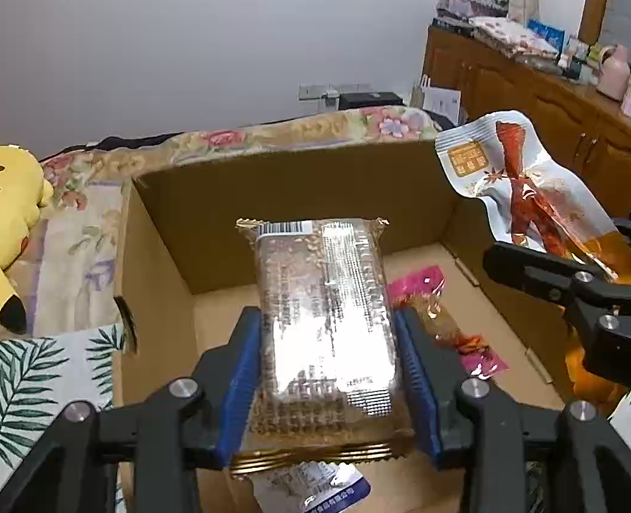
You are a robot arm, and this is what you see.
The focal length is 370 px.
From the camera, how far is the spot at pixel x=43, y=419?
approx. 20.6 cm

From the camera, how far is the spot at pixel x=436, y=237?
approx. 36.9 cm

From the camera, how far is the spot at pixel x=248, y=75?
approx. 167.1 cm

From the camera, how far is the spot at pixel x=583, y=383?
approx. 11.8 cm

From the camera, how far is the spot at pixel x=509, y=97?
approx. 139.2 cm

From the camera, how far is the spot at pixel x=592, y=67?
approx. 115.7 cm

